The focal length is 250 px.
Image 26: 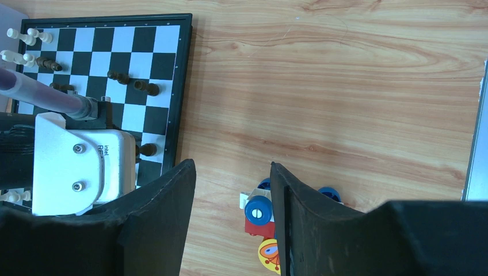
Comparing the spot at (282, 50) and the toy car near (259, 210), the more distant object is the spot at (282, 50).
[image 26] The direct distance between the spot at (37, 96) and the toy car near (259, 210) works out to 19.0 centimetres.
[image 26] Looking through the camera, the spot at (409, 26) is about 25.6 centimetres away.
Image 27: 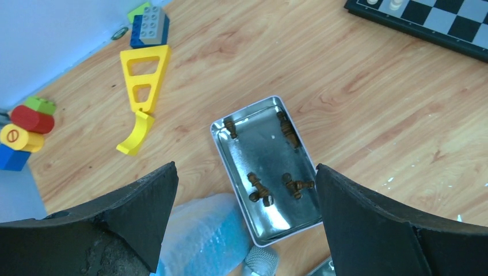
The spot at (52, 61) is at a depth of 47.8 centimetres.
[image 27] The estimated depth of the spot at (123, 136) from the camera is 44.6 centimetres.
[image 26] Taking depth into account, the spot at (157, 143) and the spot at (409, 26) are 31.8 centimetres apart.
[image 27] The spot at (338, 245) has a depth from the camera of 11.2 centimetres.
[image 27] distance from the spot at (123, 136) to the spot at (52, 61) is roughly 21.5 centimetres
